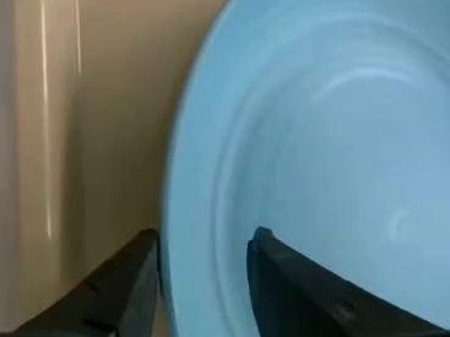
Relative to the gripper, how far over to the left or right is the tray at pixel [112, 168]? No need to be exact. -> 31 mm to the left
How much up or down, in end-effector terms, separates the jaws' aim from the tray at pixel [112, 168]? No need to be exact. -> 14 mm up
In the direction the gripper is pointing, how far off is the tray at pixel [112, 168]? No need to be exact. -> approx. 29 mm
